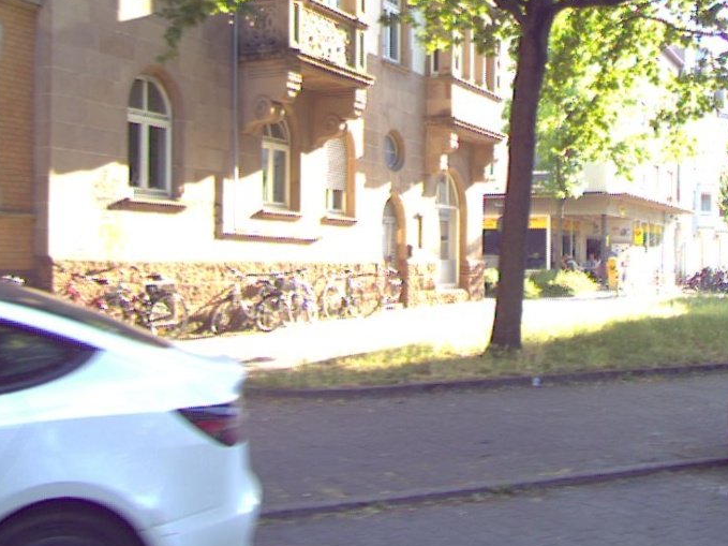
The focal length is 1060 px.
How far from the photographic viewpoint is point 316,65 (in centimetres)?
1920

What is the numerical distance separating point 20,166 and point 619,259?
37064 mm

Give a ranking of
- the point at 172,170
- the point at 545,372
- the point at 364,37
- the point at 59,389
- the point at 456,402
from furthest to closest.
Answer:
the point at 364,37 > the point at 172,170 > the point at 545,372 > the point at 456,402 > the point at 59,389

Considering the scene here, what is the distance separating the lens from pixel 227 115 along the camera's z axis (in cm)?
1825

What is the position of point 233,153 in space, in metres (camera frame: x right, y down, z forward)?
(-2.31, -2.02, 18.57)

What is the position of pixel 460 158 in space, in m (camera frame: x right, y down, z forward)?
(2.73, -3.13, 29.79)

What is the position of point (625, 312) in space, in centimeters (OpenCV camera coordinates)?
(468, 69, 1895)

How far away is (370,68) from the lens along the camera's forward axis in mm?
24227

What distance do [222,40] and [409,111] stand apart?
29.1 ft

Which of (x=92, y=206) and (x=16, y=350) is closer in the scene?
(x=16, y=350)

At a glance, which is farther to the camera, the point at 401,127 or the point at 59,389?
the point at 401,127

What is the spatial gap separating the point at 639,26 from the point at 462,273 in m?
9.44

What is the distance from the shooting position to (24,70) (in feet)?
46.8

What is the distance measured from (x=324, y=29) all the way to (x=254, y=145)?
2501mm

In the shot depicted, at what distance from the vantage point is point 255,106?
60.1 ft

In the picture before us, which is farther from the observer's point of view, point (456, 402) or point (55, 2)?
point (55, 2)

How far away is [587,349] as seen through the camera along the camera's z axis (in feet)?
41.8

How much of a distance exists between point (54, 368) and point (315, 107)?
17.3 m

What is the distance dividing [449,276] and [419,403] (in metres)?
20.4

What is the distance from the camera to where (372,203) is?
80.5ft

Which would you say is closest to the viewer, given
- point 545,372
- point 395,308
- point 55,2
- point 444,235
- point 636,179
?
point 545,372

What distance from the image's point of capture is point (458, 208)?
29867 millimetres

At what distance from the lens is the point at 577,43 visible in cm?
2239
